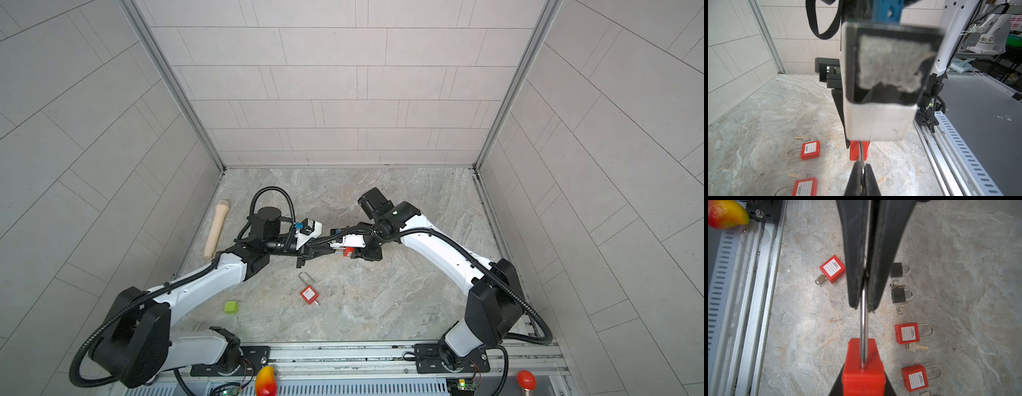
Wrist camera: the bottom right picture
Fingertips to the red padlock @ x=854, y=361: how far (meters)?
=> My estimate: 0.034m.
